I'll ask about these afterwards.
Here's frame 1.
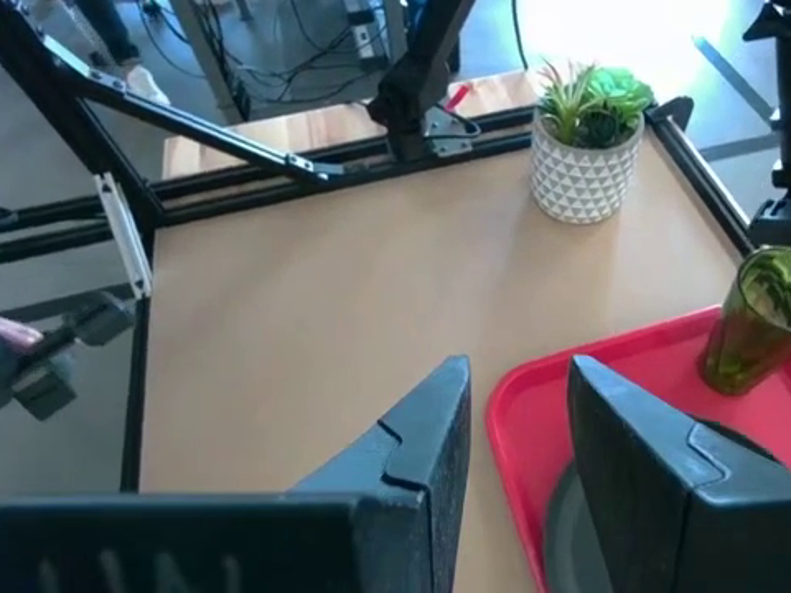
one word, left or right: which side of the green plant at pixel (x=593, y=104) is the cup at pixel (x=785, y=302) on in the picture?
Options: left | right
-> right
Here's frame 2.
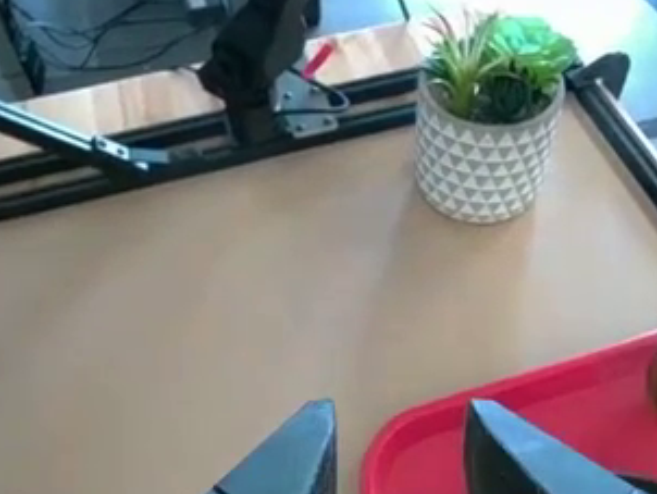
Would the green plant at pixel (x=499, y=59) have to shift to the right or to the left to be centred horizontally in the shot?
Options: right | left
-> left
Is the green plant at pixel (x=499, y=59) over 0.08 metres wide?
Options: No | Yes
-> Yes
